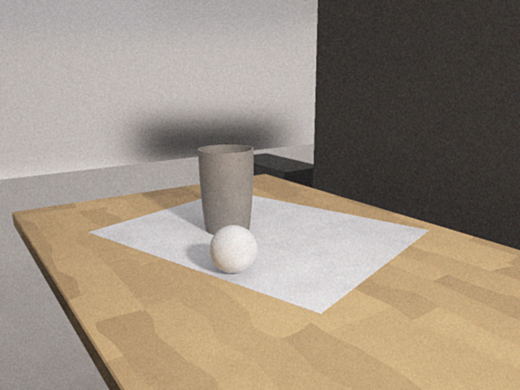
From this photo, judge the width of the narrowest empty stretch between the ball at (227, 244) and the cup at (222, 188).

109 millimetres

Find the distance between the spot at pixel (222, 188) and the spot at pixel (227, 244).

172 millimetres

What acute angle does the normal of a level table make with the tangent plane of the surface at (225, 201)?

3 deg

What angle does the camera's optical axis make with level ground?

15 deg

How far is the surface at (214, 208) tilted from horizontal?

86 deg

